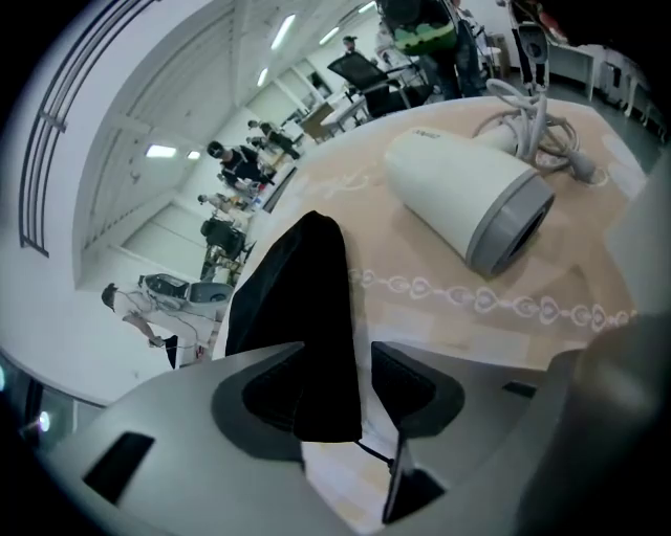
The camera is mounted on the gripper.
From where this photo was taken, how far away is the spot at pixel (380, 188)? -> 19.4 cm.
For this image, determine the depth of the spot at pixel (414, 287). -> 12.1 cm.
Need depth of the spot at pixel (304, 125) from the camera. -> 302.8 cm.
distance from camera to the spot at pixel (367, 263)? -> 16.0 cm.
